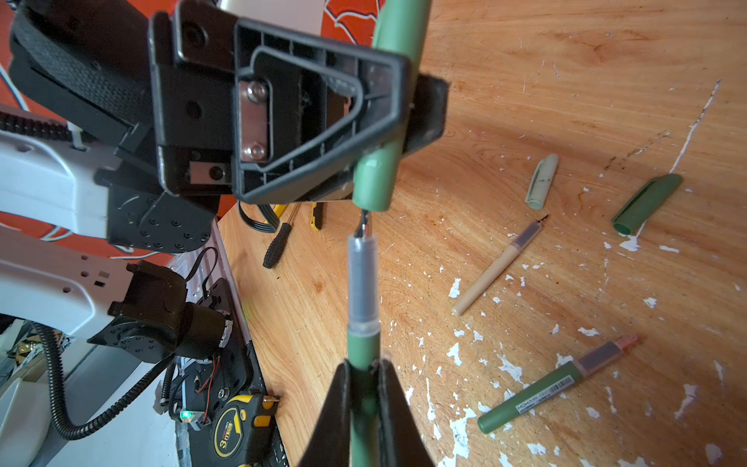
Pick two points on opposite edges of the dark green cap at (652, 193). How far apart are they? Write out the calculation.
Actual size: about 6.1 cm
Opposite edges: (618, 232), (671, 173)
Size in the image = sqrt((671 - 618)^2 + (232 - 173)^2) = 79 px
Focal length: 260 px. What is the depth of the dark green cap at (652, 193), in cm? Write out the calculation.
Distance = focal length * actual size / size in the image = 260 * 6.1 / 79 = 20.1 cm
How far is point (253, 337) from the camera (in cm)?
35.9
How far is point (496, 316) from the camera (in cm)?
23.1
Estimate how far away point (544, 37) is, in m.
0.368
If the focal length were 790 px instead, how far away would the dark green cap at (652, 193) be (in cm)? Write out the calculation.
Distance = focal length * actual size / size in the image = 790 * 6.1 / 79 = 61.0 cm
